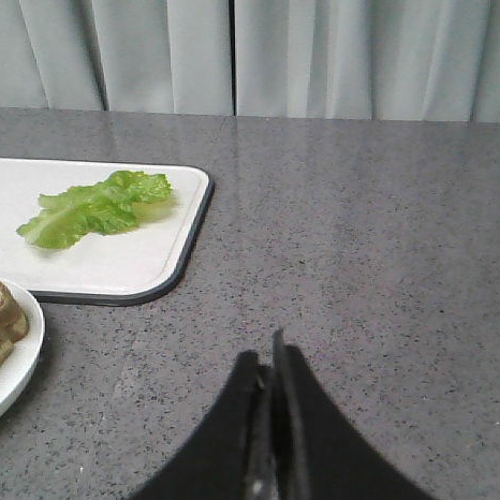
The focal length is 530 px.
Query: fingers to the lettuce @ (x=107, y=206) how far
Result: Roughly 0.439 m.
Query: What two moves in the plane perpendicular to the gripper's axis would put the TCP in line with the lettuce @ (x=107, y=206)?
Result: Left: 0.157 m, down: 0.076 m.
